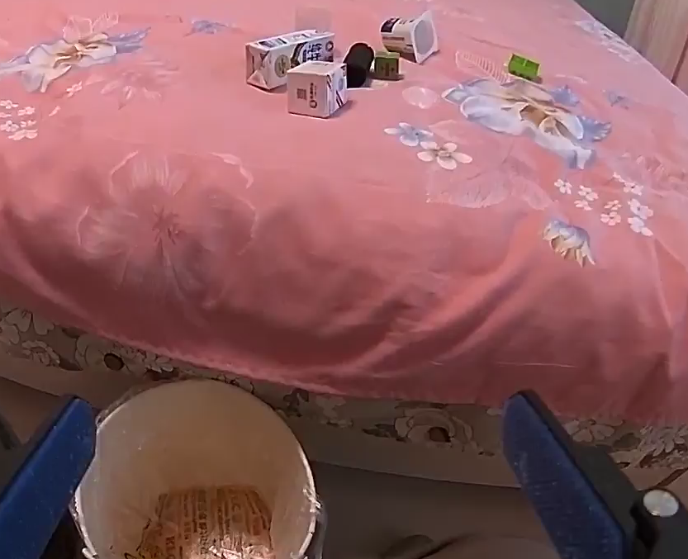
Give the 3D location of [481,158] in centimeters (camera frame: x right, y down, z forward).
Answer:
(13.0, -11.1, 45.4)

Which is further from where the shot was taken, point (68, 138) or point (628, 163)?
point (628, 163)

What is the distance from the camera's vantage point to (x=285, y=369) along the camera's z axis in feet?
1.423

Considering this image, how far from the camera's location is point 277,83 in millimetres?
530

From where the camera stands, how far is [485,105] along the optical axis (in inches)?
21.39

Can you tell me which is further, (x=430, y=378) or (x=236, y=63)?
(x=236, y=63)

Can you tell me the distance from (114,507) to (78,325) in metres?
0.222

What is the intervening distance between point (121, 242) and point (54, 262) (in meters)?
0.073

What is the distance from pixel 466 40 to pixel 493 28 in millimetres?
157

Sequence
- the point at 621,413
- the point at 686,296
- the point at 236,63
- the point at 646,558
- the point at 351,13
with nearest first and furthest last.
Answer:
the point at 646,558, the point at 686,296, the point at 621,413, the point at 236,63, the point at 351,13

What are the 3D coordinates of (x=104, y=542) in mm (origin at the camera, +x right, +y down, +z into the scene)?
(-238, 275, 428)

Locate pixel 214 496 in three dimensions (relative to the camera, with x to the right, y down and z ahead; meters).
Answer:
(-0.188, 0.329, 0.695)

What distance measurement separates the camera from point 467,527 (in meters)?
0.731

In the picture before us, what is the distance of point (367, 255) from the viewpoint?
38.6 centimetres

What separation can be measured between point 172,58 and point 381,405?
1.559 ft

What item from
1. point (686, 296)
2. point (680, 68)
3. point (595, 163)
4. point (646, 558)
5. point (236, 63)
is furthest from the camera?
point (680, 68)

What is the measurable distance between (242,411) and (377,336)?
0.232 meters

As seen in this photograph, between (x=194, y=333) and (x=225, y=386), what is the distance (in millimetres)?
130

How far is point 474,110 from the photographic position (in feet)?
1.727

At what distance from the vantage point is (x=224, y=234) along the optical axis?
1.276 feet

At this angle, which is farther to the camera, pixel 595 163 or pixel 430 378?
pixel 595 163

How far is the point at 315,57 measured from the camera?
0.561m

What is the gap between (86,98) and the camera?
17.96 inches
